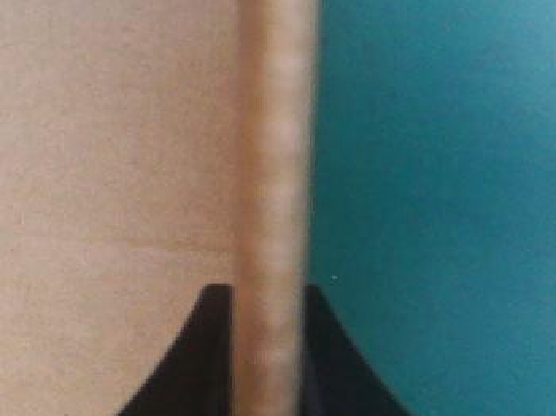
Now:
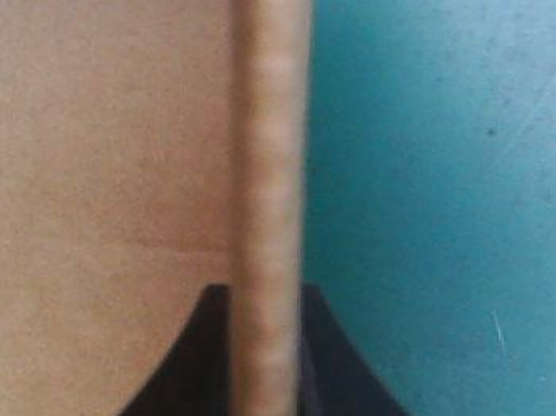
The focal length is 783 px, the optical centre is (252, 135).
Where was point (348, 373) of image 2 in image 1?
on the gripper
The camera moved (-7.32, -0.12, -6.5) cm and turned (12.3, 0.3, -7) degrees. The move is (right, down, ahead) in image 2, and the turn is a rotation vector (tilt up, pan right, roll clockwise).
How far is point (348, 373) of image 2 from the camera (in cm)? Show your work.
In image 1: it moves with the camera, so can't triangulate
Depth by eye ≈ 9.2 cm
